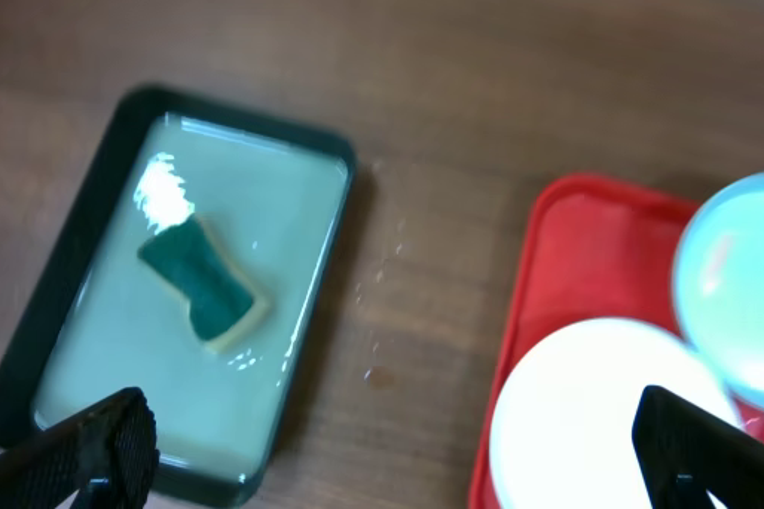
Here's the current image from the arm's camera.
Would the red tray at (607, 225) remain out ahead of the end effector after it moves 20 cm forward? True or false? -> true
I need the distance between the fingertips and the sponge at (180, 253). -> The gap is 29.1 cm.
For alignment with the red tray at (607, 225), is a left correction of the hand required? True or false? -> false
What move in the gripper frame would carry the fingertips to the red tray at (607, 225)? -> Shift 17.5 cm right, 8.9 cm down and 29.2 cm forward.
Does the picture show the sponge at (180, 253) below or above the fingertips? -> The sponge at (180, 253) appears above the fingertips in the picture.
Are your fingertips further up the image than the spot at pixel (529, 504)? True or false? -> True.
